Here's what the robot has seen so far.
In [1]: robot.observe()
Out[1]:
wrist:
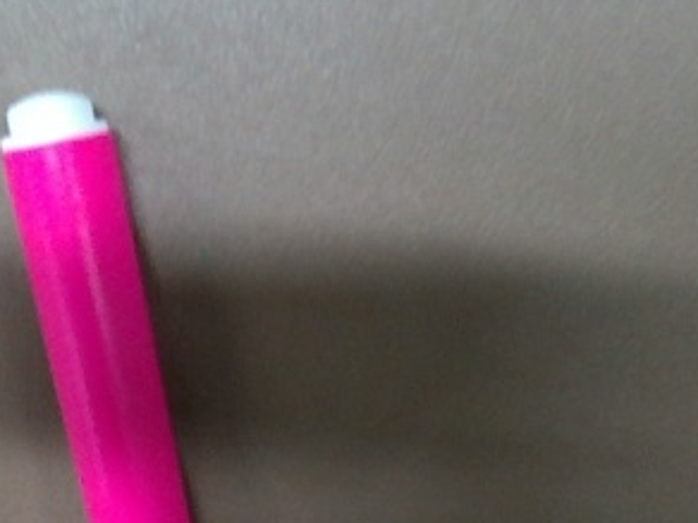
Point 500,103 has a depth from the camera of six inches.
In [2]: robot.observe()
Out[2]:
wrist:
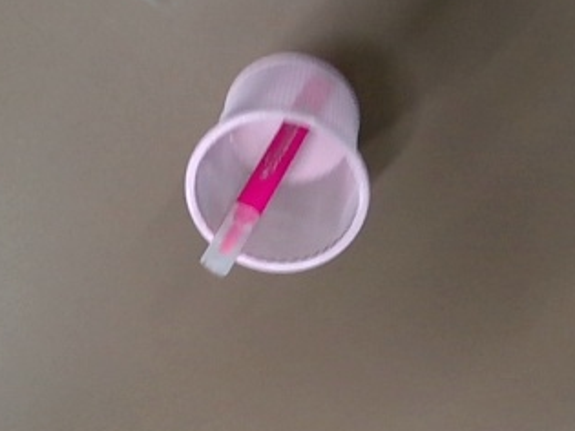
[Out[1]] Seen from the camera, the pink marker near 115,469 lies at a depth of five inches.
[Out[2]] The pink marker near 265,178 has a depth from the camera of fourteen inches.
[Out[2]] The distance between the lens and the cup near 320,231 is sixteen inches.
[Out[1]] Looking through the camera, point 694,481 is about six inches away.
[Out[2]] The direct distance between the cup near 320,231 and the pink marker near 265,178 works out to two inches.
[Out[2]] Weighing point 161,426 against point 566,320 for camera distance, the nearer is point 566,320.
